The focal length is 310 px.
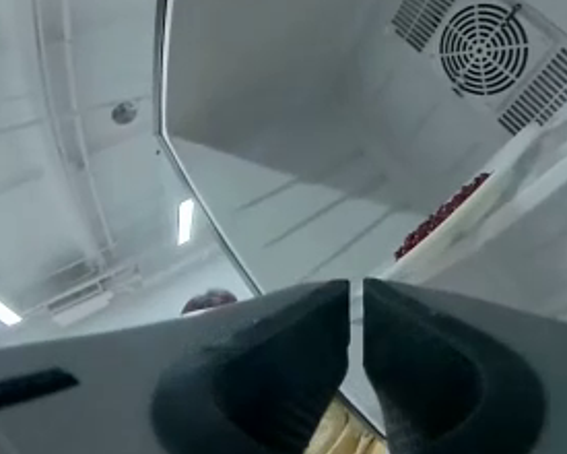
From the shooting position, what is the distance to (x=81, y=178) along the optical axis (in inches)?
126.45

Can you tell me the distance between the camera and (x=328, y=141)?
0.333m

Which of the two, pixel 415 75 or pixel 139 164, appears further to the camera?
pixel 139 164

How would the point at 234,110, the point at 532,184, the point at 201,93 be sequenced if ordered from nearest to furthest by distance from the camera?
the point at 532,184 < the point at 201,93 < the point at 234,110

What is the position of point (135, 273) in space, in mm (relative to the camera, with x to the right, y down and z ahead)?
(-2207, 753, 4768)

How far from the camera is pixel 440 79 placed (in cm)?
24.2

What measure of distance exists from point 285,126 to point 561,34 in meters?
0.277

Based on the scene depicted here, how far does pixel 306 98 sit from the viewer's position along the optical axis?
1.121 feet

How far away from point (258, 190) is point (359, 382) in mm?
178

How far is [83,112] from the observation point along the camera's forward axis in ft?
8.684

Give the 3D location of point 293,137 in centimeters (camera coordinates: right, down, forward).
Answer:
(0.9, -9.4, 32.3)

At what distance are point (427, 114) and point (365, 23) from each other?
4.73 inches

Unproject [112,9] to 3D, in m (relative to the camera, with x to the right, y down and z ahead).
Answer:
(-1.471, -1.596, 2.014)

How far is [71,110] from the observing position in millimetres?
2497

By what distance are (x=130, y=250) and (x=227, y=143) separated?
509.7 cm

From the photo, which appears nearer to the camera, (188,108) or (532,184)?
(532,184)

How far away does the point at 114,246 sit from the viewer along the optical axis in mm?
4583

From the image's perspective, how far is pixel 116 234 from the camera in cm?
436.8

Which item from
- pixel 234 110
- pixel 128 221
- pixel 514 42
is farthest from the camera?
pixel 128 221

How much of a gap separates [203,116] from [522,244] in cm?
33.5

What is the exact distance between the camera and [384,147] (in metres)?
0.335

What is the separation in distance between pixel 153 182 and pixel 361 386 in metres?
4.206

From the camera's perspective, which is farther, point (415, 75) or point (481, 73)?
point (415, 75)
